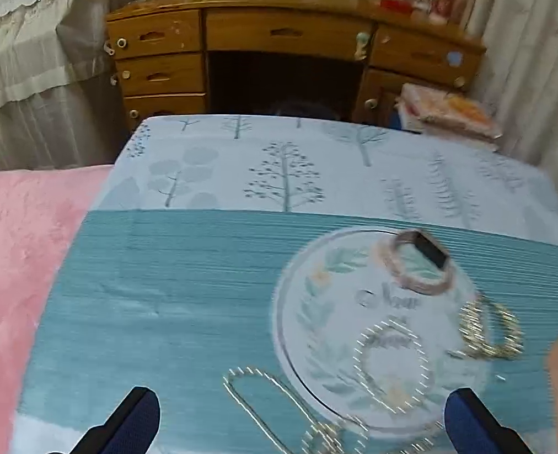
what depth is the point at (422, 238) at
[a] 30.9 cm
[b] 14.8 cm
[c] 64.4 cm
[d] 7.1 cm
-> a
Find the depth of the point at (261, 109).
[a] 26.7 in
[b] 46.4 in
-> b
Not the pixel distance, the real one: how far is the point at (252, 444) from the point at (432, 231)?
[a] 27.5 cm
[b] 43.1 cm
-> a
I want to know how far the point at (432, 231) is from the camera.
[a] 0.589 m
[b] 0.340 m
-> b
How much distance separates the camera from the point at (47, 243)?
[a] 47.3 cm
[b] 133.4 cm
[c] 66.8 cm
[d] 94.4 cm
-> a
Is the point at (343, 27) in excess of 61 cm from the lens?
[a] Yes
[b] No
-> a
